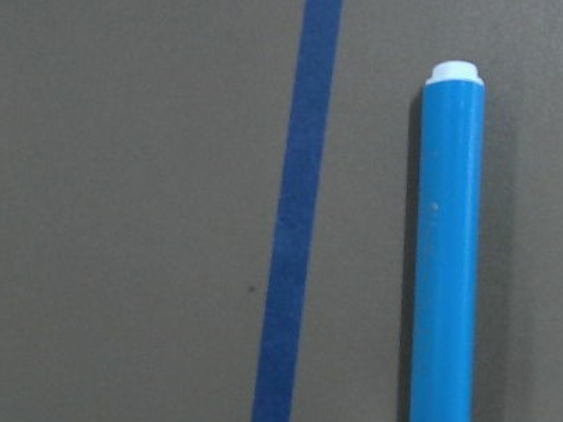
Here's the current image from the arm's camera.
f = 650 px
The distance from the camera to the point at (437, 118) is 16 cm.
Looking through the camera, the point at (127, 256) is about 18 cm away.
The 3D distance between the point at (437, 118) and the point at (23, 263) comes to 11 cm.
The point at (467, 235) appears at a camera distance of 16 cm.
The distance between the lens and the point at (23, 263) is 18 cm.
